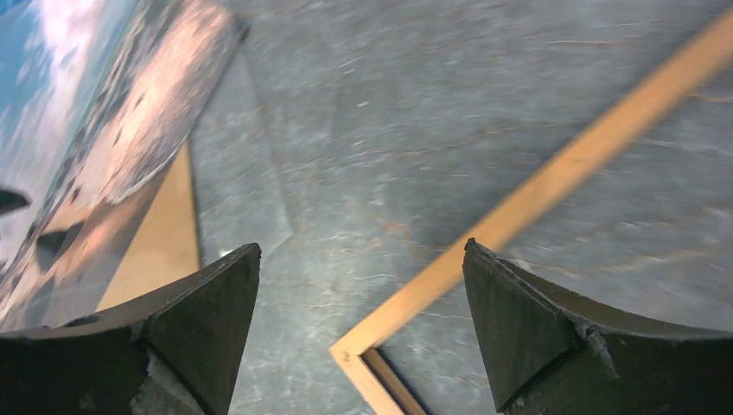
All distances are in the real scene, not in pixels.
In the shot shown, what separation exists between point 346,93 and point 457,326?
0.175 m

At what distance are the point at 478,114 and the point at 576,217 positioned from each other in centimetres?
8.6

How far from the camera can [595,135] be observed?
0.212 meters

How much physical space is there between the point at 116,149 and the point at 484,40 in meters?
0.304

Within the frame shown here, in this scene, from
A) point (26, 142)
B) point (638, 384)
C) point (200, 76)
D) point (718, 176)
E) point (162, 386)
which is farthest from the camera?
point (26, 142)

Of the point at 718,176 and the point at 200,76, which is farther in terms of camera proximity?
the point at 200,76

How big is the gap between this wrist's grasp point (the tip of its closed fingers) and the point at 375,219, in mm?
108

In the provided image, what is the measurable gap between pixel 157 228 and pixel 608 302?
0.326m

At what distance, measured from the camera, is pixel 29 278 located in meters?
0.345

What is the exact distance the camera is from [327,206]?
0.876ft

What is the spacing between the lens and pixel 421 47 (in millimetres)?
248

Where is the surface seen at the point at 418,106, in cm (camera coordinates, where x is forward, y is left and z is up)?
(24.9, -3.6, 6.8)

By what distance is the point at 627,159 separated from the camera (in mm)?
215

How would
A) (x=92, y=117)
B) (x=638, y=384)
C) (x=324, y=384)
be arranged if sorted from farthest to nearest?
1. (x=92, y=117)
2. (x=324, y=384)
3. (x=638, y=384)

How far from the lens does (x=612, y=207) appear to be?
217 millimetres

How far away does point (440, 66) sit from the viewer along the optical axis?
245 mm

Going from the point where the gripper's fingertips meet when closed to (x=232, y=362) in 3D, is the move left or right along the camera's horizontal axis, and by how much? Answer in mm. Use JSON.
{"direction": "left", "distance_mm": 40}

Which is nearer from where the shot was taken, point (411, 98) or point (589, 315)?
point (589, 315)

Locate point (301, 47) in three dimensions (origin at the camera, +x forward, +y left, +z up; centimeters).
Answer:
(27.3, 4.6, 11.9)

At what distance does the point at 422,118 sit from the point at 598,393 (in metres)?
0.206

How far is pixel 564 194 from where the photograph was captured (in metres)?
0.224

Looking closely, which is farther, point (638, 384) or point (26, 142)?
point (26, 142)

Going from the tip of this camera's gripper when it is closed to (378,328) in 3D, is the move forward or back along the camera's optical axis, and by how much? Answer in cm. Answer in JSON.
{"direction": "forward", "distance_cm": 9.0}

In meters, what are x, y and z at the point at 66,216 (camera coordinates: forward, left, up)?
(0.333, 0.268, -0.007)

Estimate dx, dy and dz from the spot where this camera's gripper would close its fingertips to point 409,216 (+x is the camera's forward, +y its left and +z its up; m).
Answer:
(0.101, -0.031, 0.012)

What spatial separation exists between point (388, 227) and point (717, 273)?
18.5 centimetres

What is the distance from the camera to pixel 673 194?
0.208 m
